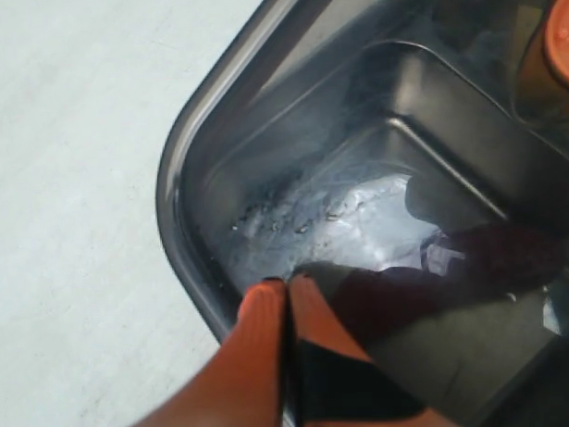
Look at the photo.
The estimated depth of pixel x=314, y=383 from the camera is 73 millimeters.
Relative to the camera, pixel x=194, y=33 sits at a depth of 253 millimeters.
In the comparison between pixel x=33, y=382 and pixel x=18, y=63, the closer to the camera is pixel x=33, y=382.
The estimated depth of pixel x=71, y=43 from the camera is 260 millimeters.
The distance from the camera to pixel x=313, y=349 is 83 millimeters.
